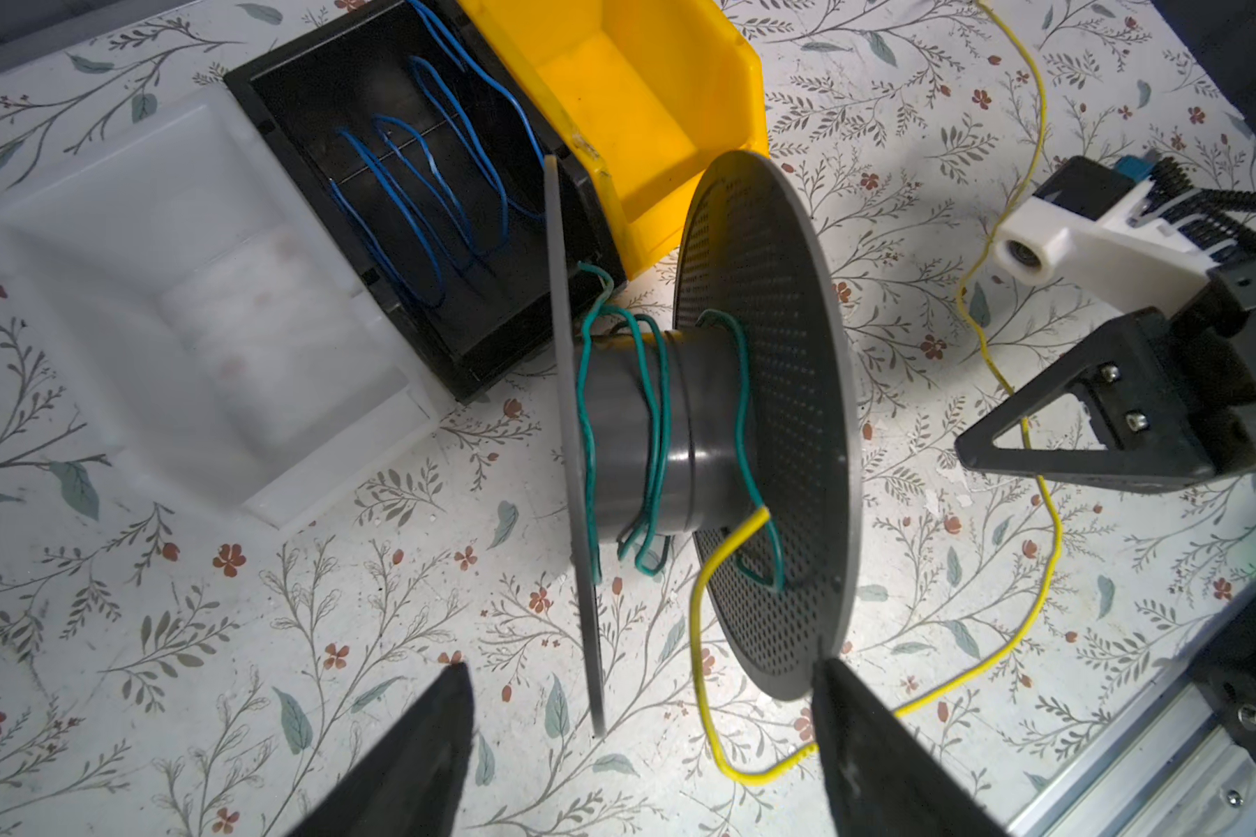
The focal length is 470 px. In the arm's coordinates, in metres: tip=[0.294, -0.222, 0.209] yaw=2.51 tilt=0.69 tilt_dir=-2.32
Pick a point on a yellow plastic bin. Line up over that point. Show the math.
Yellow plastic bin: at (639, 74)
Going straight down, the gripper lands at: (607, 583)
Error right in the picture: about 0.020 m
Error up in the picture: about 0.332 m
Picture right, in the arm's axes = (cos(yaw), sin(yaw)) = (cos(2.51), sin(2.51)) = (-0.807, 0.590)
Picture up, in the arm's axes = (-sin(yaw), cos(yaw)) = (-0.590, -0.807)
Move = error right * picture right + error up * picture up = 0.020 * (-0.807, 0.590) + 0.332 * (-0.590, -0.807) = (-0.212, -0.256) m
New position = tip + move = (0.294, -0.222) + (-0.212, -0.256) = (0.082, -0.478) m
Length of the move = sqrt((-0.212)^2 + (-0.256)^2) = 0.332 m
Lined up before moving (within 0.02 m)? 0.332 >= 0.02, so no
